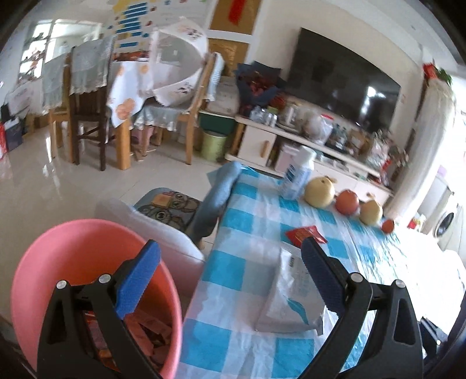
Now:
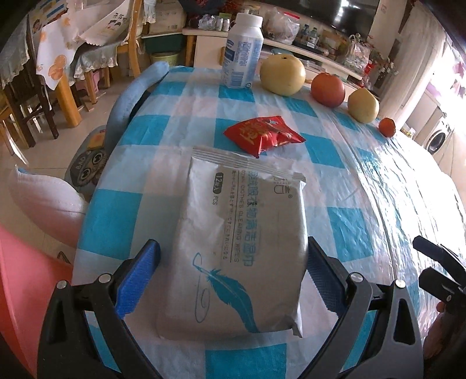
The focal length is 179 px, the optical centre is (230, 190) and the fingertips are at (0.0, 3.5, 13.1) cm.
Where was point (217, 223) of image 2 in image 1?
[291, 279]
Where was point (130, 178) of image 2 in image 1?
[237, 249]
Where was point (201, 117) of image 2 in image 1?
[272, 220]
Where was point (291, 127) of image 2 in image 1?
[320, 233]
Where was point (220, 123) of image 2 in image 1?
[282, 226]
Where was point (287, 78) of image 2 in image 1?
[321, 197]
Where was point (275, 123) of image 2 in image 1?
[313, 231]
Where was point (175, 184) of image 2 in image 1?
[263, 258]
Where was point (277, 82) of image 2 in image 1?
[315, 199]
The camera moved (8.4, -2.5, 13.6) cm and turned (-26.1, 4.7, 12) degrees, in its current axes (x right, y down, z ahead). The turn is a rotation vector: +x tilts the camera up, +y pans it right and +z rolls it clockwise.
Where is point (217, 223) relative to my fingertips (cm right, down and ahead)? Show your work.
In image 1: (291, 279)
Lens distortion: too large to triangulate
Estimated depth ~ 11.3 cm
Right of the camera = (x - centre x) * depth / focal length = (217 - 230) * 11.3 / 179 = -0.8 cm
Down from the camera = (y - centre y) * depth / focal length = (223 - 190) * 11.3 / 179 = 2.1 cm
Offset = (right, down, depth) - fingertips = (-0.8, 2.1, 11.3) - (0.0, 3.5, 13.1) = (-0.8, -1.4, -1.8) cm
Between the fingers? maybe
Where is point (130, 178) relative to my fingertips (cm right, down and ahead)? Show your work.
In image 1: (237, 249)
Lens distortion: too large to triangulate
Estimated depth ~ 14.0 cm
Right of the camera ~ -8.8 cm
Down from the camera ~ -1.1 cm
Offset = (right, down, depth) - fingertips = (-8.8, -1.1, 14.0) - (0.0, 3.5, 13.1) = (-8.8, -4.6, 0.9) cm
Between the fingers? no
